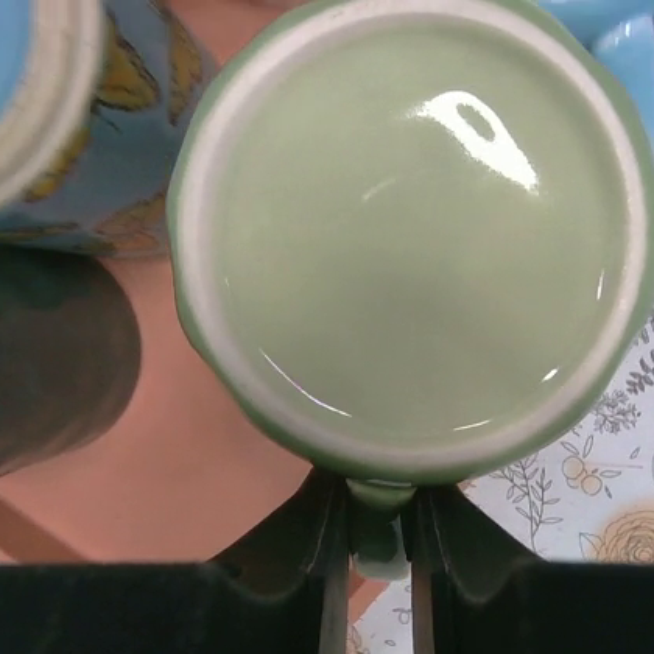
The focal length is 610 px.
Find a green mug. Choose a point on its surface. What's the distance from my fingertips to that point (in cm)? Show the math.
Where the fingertips would meet: at (384, 459), depth ≈ 14.9 cm
Green mug: at (414, 195), depth ≈ 9.4 cm
Forward = object depth - fingertip depth = 9.4 - 14.9 = -5.5 cm
Right of the fingertips ≈ 0.5 cm
Down from the fingertips ≈ -4.8 cm
Straight-line distance = sqrt(forward^2 + right^2 + down^2) = sqrt((-5.5)^2 + 0.5^2 + (-4.8)^2) = 7.3 cm
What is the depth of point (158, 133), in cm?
15.6
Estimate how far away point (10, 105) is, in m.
0.122
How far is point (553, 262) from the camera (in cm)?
9.5
